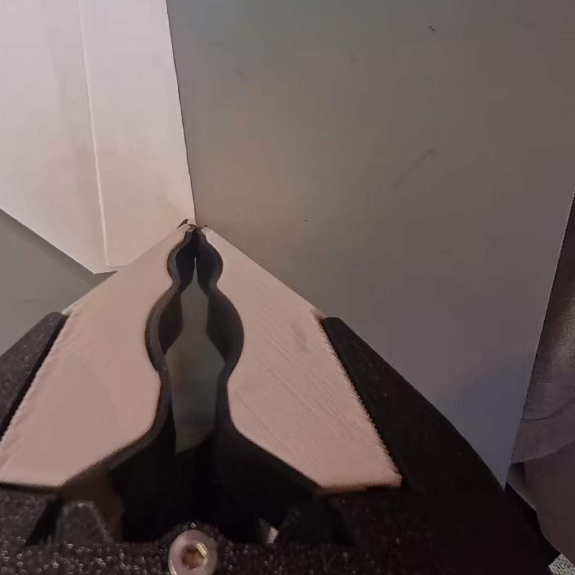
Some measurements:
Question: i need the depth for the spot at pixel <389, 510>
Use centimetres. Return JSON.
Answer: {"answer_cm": 6.6}

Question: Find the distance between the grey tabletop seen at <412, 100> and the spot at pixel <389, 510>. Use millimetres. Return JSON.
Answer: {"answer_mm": 160}

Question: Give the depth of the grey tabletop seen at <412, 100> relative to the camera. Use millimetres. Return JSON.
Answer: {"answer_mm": 183}

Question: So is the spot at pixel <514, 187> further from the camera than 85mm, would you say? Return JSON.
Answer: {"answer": true}

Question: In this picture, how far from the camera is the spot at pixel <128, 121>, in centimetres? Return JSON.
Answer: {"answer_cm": 14.3}

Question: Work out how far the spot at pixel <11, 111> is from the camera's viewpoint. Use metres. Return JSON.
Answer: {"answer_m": 0.128}

